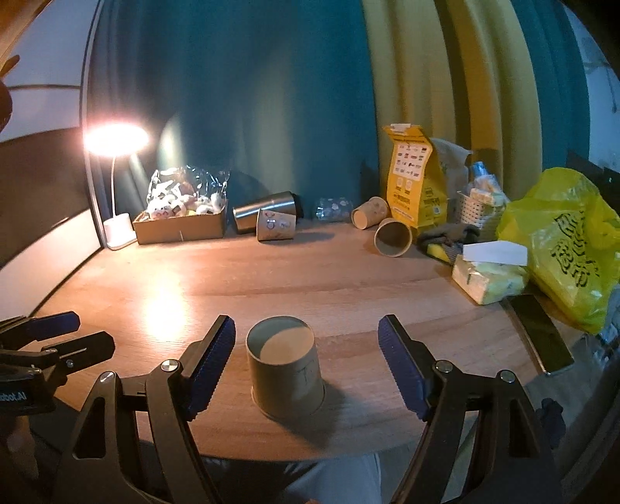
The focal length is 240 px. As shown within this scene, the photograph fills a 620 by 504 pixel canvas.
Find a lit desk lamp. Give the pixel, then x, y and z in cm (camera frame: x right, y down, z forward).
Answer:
[117,139], at (-49.5, -29.9, 42.4)

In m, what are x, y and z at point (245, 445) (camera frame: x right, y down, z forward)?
(-0.053, 0.166, 0.153)

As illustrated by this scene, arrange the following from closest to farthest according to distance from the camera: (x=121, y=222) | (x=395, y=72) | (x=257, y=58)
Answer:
(x=257, y=58)
(x=395, y=72)
(x=121, y=222)

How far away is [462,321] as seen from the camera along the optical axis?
10.70 inches

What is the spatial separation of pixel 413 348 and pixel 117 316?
40.9 centimetres

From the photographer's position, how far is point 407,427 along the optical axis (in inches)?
6.35

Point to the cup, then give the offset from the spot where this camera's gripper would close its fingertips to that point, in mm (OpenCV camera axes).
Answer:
(285, 368), offset (-16, 44, 25)

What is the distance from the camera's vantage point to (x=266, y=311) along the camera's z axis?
32.2cm

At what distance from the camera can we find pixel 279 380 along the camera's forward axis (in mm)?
157

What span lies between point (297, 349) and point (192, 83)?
65.8 cm

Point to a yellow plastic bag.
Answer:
(565, 249)

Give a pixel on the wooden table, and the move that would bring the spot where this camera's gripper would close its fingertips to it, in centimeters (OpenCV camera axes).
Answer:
(330,279), offset (3.7, 0.5, 26.3)

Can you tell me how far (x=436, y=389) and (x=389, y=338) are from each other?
38mm

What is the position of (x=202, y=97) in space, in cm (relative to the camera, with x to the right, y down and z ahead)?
(-27.1, -40.7, 48.1)

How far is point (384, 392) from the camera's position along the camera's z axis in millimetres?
201

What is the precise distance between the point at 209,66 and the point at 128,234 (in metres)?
0.523

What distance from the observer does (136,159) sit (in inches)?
19.87

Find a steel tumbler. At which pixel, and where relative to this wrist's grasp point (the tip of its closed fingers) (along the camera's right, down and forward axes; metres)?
(276, 204), offset (-0.075, -0.157, 0.443)

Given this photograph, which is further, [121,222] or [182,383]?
[121,222]

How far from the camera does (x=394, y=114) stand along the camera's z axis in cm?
55.5

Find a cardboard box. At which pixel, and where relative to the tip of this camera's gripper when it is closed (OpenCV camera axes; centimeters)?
(179,228), offset (-31.6, -9.9, 40.3)

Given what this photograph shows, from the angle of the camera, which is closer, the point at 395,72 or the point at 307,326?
the point at 307,326

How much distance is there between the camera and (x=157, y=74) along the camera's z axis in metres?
0.411
